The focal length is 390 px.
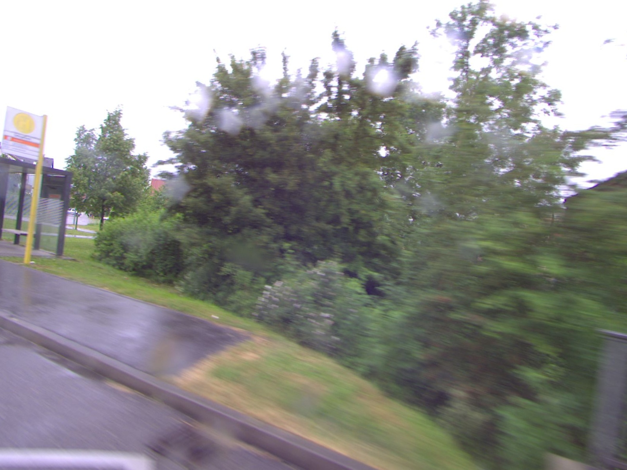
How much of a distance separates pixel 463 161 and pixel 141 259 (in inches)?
421

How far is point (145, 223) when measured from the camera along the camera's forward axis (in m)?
13.0

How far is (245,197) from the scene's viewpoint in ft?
29.8

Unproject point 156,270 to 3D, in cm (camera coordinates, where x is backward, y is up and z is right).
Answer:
(-1246, -111, -507)

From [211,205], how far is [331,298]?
4248 mm

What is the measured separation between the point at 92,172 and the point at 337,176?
1407 cm

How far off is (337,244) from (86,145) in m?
15.6

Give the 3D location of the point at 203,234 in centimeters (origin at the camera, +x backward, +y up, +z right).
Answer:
(-961, 0, -275)

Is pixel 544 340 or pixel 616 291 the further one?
pixel 616 291

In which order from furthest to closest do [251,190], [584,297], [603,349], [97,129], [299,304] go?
1. [97,129]
2. [251,190]
3. [299,304]
4. [584,297]
5. [603,349]

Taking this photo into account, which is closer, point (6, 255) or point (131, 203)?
point (6, 255)

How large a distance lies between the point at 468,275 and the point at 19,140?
9776 millimetres

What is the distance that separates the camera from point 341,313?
673cm

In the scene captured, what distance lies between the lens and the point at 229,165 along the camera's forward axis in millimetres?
9836

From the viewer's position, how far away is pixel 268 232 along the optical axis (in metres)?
9.68

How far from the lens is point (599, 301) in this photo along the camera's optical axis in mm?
3743

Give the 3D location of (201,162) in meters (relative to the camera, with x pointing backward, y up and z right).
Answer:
(-9.36, 1.68, -2.70)

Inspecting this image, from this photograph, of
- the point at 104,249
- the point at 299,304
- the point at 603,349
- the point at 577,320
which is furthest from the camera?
the point at 104,249

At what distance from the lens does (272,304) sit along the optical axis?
697 cm

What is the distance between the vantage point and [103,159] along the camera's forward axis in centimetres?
2044

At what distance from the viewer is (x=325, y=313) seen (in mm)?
6875

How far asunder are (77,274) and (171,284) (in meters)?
3.64

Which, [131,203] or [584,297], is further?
[131,203]
